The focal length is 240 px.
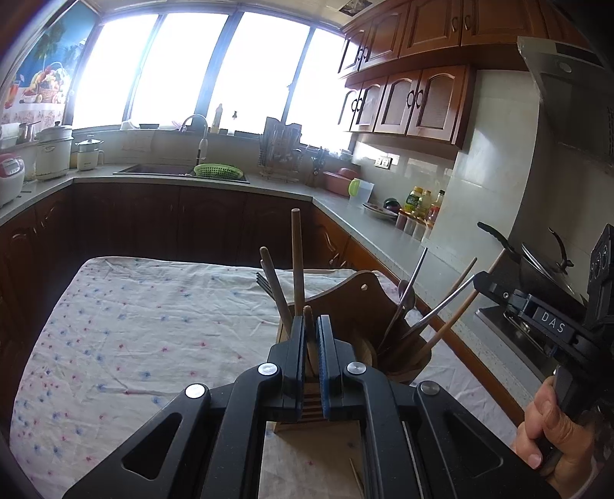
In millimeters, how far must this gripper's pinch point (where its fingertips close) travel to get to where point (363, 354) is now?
93

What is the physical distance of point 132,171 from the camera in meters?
1.06

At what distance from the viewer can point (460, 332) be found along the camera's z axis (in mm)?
435

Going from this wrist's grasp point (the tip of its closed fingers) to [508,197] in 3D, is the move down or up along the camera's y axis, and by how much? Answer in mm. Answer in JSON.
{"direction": "up", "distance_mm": 256}

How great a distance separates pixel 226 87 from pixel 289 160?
0.84 m

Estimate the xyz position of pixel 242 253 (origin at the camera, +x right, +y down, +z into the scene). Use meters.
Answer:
(-0.390, -0.055, 1.306)

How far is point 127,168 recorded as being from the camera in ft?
3.33

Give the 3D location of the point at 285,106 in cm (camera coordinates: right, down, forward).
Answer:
(-20.3, -125.4, 158.4)

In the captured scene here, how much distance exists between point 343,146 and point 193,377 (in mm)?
2056

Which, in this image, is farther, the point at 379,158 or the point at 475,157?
the point at 379,158

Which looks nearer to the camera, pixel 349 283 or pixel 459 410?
pixel 459 410

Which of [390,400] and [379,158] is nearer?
[390,400]

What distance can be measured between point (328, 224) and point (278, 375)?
41.14 inches

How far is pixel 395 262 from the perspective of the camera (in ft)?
2.18

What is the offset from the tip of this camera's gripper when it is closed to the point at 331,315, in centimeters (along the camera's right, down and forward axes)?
(2.0, 1.6, 9.4)

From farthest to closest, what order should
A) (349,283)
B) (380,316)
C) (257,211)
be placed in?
1. (257,211)
2. (380,316)
3. (349,283)

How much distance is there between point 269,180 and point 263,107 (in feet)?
2.35

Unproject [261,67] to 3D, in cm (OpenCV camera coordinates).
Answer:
(-38.9, -154.4, 136.5)

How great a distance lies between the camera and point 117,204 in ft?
2.96

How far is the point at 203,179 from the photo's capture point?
3.573 ft

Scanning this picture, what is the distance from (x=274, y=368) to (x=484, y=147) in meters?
0.99

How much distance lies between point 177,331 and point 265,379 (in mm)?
311

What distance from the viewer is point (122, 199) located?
35.66 inches

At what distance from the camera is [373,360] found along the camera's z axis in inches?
7.36

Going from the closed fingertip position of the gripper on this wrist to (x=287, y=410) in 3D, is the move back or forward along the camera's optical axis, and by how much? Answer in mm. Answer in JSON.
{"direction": "back", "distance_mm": 66}

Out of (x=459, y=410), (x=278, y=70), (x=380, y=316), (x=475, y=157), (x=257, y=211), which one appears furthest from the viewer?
(x=278, y=70)

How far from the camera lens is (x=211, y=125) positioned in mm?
1339
